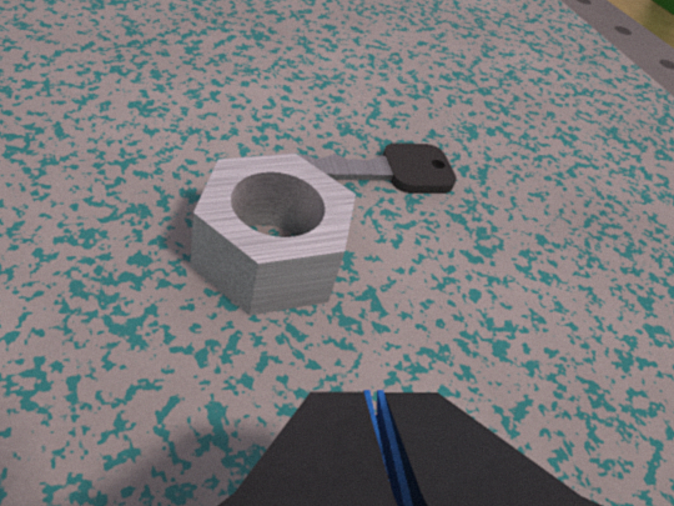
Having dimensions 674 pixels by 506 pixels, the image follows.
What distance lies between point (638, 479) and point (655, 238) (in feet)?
0.261

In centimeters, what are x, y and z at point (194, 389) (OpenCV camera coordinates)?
(-2.7, 2.6, 11.9)

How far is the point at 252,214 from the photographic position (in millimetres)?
149

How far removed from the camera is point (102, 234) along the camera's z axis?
0.140m

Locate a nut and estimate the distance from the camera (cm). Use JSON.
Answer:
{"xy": [262, 259], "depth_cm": 12.2}

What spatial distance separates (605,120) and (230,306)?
15.7 centimetres

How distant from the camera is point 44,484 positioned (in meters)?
0.101

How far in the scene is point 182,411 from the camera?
0.115 m

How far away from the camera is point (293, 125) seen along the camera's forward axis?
184 millimetres

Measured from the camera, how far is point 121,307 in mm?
128

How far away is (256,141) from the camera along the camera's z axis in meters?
0.175

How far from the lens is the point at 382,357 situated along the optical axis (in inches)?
5.26

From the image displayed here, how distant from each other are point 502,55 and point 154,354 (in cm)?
18.2

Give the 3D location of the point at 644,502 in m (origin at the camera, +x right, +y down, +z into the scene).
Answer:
(0.058, 0.047, 0.124)

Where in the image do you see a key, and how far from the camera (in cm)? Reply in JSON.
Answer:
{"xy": [396, 168], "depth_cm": 17.5}
